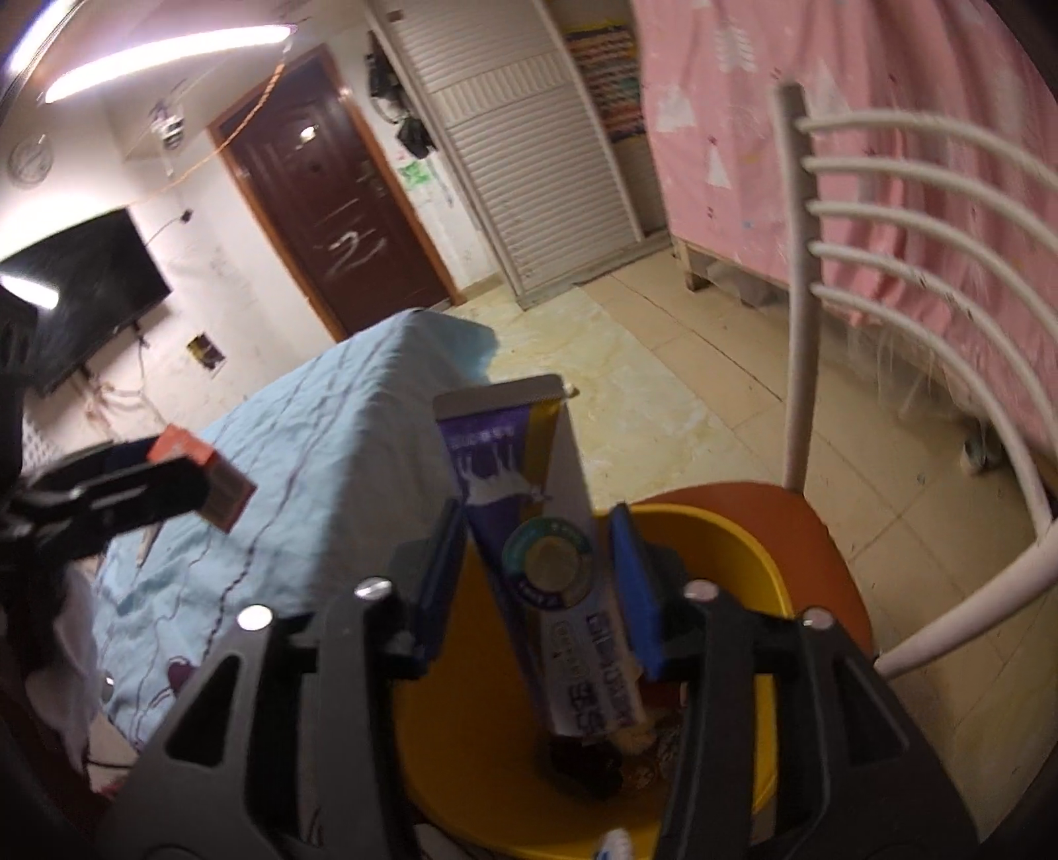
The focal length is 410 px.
Put a dot at the midpoint of the orange chair seat at column 817, row 577 and the toothpaste tube at column 508, row 434: is the orange chair seat at column 817, row 577 to the dot's left or right?
Answer:
right
Which of the two gets the smaller horizontal pixel coordinate, the orange chair seat at column 817, row 577 or the toothpaste tube at column 508, row 434?
Answer:
the toothpaste tube
